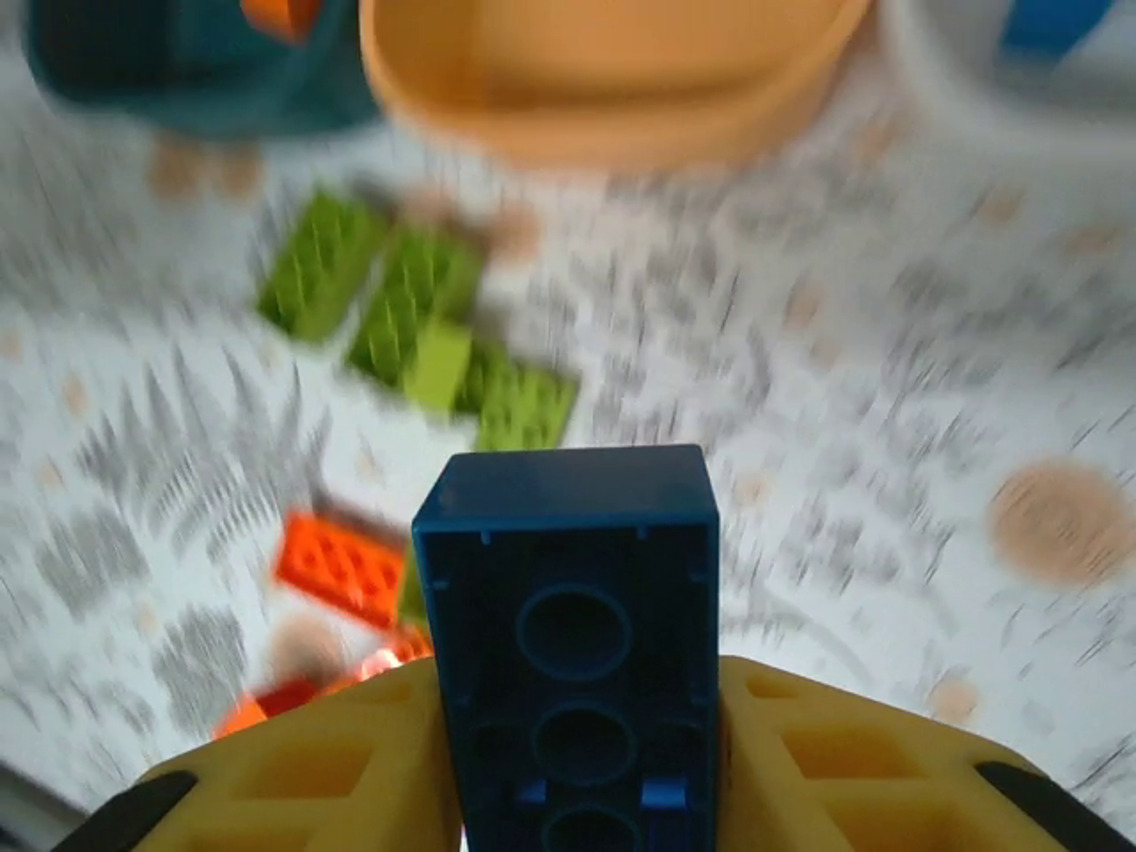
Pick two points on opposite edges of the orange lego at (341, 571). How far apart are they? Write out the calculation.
Actual size ≈ 3.1 cm
Edges: (328, 602), (357, 535)
Apparent size = √((357 − 328)² + (602 − 535)²) = 73 px
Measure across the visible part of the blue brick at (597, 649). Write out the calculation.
Actual size ≈ 3.0 cm
Edges: (435, 649), (716, 649)
Apparent size = 716 − 435 = 281 px
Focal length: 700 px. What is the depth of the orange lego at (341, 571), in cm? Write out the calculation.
Depth = focal length × actual size / apparent size = 700 × 3.1 / 73 = 29.7 cm
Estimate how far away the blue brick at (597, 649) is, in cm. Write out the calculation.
Depth = focal length × actual size / apparent size = 700 × 3.0 / 281 = 7.5 cm
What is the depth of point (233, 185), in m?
0.33
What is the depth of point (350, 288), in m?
0.29
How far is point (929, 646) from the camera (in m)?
0.23
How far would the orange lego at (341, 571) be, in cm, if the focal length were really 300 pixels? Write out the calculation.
Depth = focal length × actual size / apparent size = 300 × 3.1 / 73 = 12.7 cm
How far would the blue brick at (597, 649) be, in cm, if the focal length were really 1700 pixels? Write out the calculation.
Depth = focal length × actual size / apparent size = 1700 × 3.0 / 281 = 18.1 cm
